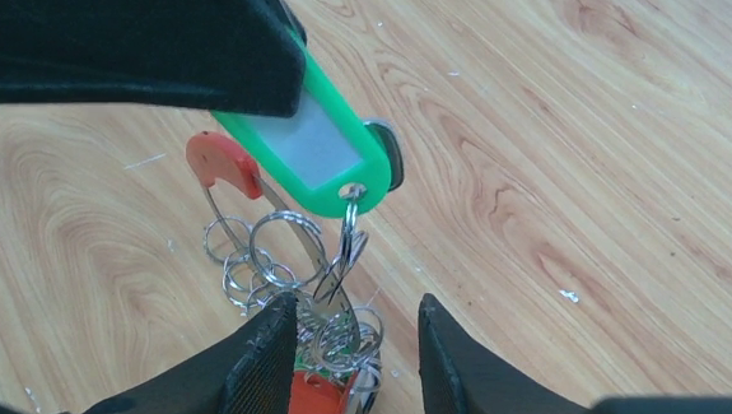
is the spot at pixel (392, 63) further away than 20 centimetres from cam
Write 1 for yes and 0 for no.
1
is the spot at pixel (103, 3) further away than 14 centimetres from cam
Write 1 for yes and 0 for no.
0
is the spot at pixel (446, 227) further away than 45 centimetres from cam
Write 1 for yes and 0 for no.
0
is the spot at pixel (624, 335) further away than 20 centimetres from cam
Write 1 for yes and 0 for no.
1
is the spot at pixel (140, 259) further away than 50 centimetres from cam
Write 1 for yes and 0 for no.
0
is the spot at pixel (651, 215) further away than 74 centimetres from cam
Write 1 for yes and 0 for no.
0
